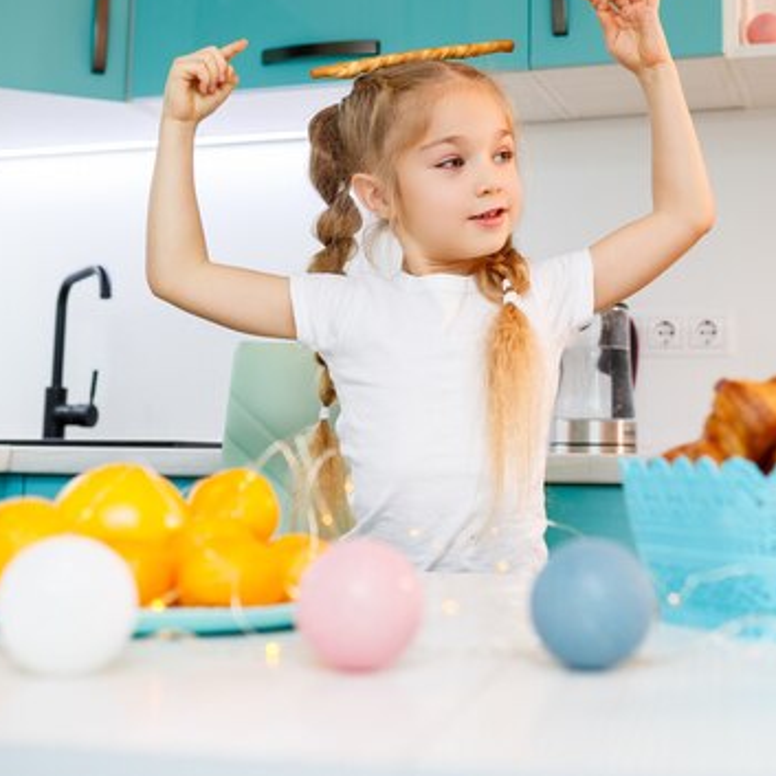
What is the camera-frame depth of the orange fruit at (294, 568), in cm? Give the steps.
Edges: (322, 540), (285, 599)
Actual span parallel to the image plane ≈ 3.4 cm
Apparent span = √((322 − 285)² + (599 − 540)²) = 70 px
Focal length ≈ 1320 px
Distance = focal length × actual span ÷ apparent span = 1320 × 3.4 ÷ 70 = 64.1 cm
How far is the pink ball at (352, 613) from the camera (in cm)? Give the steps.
Edges: (359, 539), (359, 672)
Actual span parallel to the image plane ≈ 5.1 cm
Apparent span = 672 − 539 = 133 px
Distance = focal length × actual span ÷ apparent span = 1320 × 5.1 ÷ 133 = 50.6 cm
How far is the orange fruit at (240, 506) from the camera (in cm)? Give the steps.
Edges: (190, 491), (279, 522)
Actual span parallel to the image plane ≈ 4.8 cm
Apparent span = √((279 − 190)² + (522 − 491)²) = 94 px
Distance = focal length × actual span ÷ apparent span = 1320 × 4.8 ÷ 94 = 67.4 cm
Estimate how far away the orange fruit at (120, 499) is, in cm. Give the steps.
Edges: (71, 480), (181, 528)
Actual span parallel to the image plane ≈ 5.7 cm
Apparent span = √((181 − 71)² + (528 − 480)²) = 120 px
Distance = focal length × actual span ÷ apparent span = 1320 × 5.7 ÷ 120 = 62.7 cm
